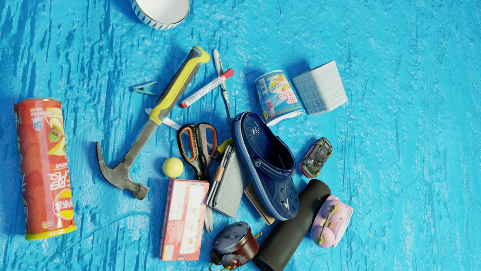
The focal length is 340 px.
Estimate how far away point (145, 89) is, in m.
0.68
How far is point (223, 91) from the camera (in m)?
0.77
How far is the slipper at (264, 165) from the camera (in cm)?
71.8
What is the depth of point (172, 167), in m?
0.65
